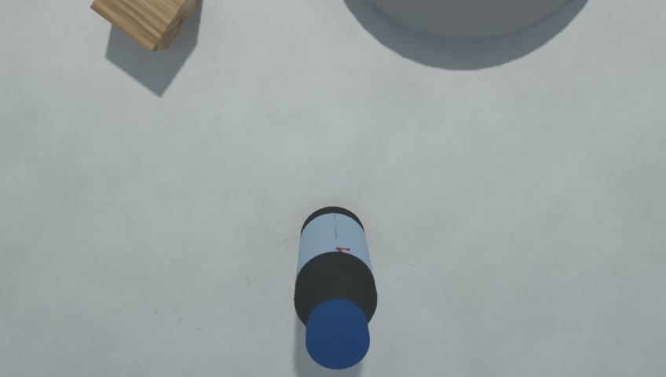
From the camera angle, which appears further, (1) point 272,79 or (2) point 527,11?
(1) point 272,79

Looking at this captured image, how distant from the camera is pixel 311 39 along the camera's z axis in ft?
1.175

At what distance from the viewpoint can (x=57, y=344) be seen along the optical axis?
1.357 ft

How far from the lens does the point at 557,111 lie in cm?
37.3

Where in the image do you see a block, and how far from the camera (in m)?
(148, 19), 0.316 m

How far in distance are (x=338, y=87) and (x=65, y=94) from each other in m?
0.175

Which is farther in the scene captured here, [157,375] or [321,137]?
[157,375]

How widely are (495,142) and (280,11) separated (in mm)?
163

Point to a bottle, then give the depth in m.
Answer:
(334, 287), 0.282 m

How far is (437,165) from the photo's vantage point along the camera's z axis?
38.2cm

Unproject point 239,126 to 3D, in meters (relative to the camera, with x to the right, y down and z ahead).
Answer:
(-0.061, -0.040, 0.372)

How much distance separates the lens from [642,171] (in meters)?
0.386

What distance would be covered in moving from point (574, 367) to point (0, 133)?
17.14 inches

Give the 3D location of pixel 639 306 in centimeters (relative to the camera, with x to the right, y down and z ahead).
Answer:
(22.2, 8.6, 41.4)

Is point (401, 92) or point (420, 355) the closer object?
point (401, 92)

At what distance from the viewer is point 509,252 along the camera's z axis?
0.400 m

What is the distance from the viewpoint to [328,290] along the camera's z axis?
0.281 metres

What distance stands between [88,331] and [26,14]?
219mm

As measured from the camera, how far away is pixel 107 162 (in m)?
0.378
